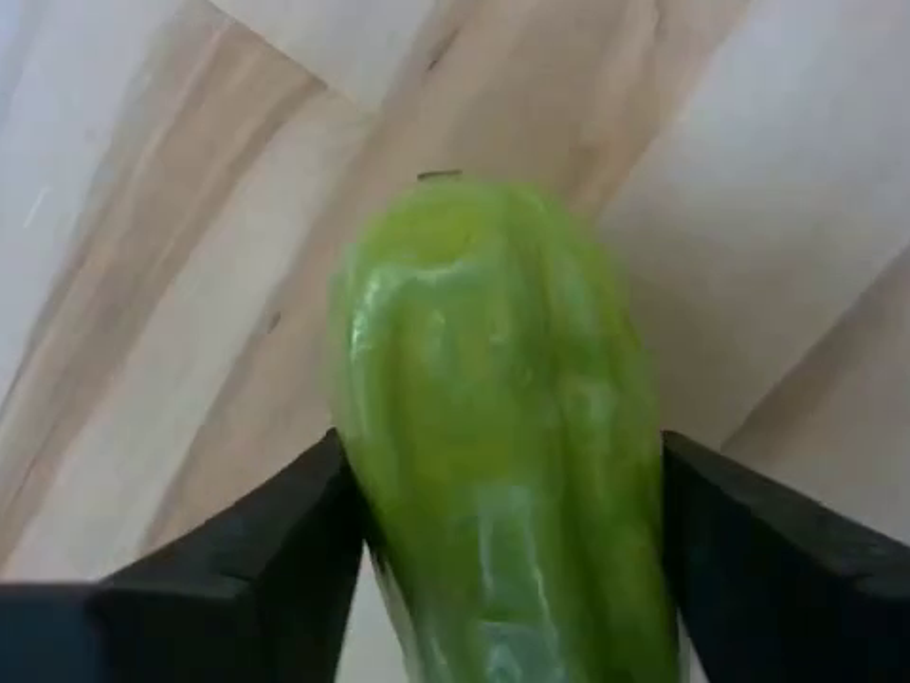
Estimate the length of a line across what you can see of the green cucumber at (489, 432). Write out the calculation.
Real size ~ 4.6 cm
Endpoints: (343, 446), (657, 418)
Size in the image = sqrt((657 - 343)**2 + (446 - 418)**2) = 315 px
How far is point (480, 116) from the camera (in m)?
0.108
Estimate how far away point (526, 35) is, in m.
0.103
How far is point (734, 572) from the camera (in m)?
0.076
